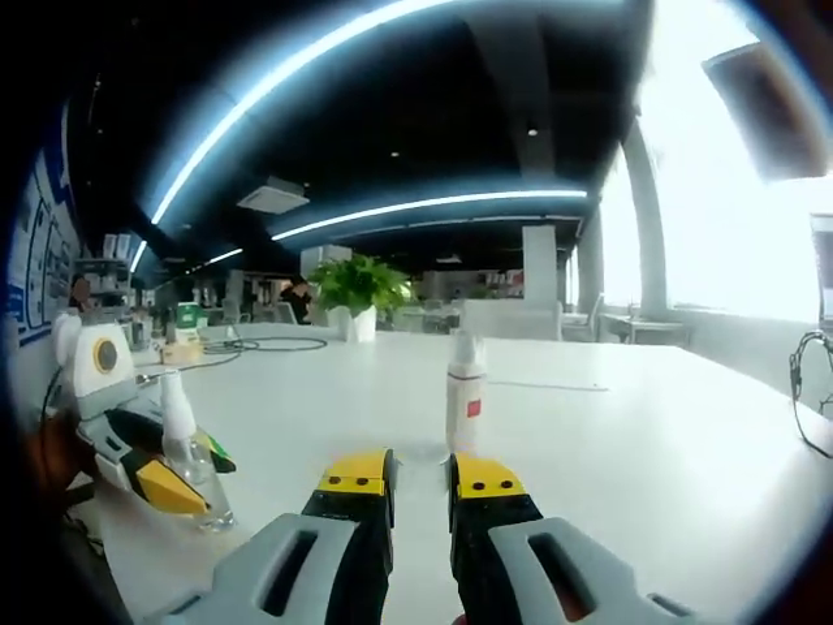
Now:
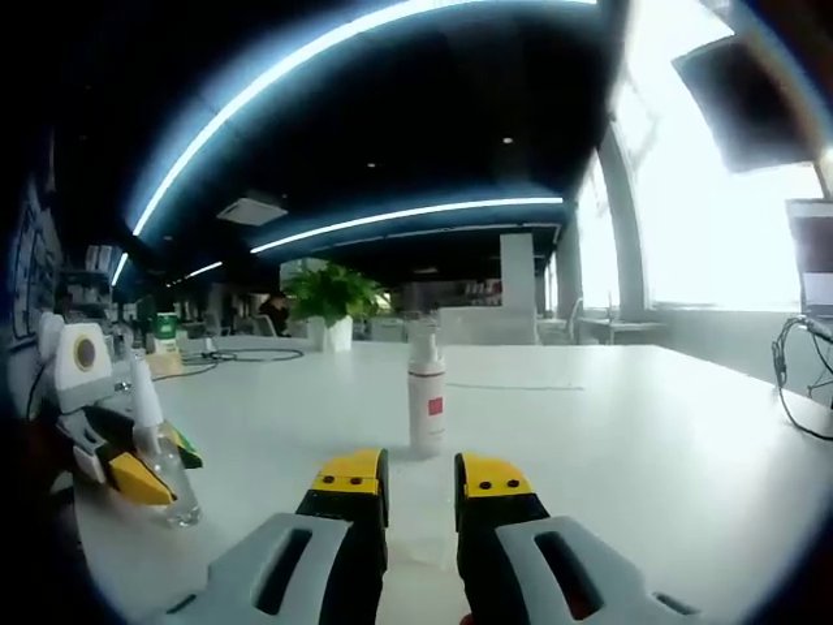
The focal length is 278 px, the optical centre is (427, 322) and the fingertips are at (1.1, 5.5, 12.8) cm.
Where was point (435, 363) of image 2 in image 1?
[476, 366]
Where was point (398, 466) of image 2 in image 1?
[430, 465]
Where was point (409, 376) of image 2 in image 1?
[448, 378]
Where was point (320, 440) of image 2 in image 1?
[351, 438]
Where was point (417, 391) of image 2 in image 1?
[456, 392]
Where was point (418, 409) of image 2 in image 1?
[456, 410]
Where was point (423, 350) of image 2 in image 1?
[464, 352]
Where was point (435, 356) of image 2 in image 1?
[476, 358]
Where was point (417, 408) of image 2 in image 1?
[455, 409]
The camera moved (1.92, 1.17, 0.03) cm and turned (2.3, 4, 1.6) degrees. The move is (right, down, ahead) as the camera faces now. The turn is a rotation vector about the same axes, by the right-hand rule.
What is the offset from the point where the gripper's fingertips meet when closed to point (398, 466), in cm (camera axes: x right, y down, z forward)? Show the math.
Same point in image 1: (430, 465)
Lens distortion: too large to triangulate
Depth ≈ 22.7 cm
Right of the camera ≈ -2.6 cm
Down from the camera ≈ 13.1 cm
Offset = (right, down, depth) - fingertips = (-2.6, 13.1, 22.7) - (1.1, 5.5, 12.8) = (-3.7, 7.6, 9.9) cm
Between the fingers? no
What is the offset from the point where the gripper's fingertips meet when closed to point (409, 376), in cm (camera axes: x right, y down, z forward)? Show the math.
Same point in image 1: (448, 378)
Lens distortion: small
Without the rotation = (448, 378) rotated by (-2.3, -4, -1.6) degrees = (430, 389)
Disparity in x = 430 - 409 = 21 px
Pixels from centre = 430 - 427 = 3 px
Depth = (focal length * move right - pixels from centre * move ahead) / disparity = (278 * 1.92 - 3 * 0.03) / 21 = (533.76 - 0.09) / 21 = 533.67 / 21 = 25.4 cm
Right of the camera ≈ -1.7 cm
Down from the camera ≈ 5.1 cm
Offset = (right, down, depth) - fingertips = (-1.7, 5.1, 25.4) - (1.1, 5.5, 12.8) = (-2.8, -0.4, 12.6) cm
Between the fingers? no
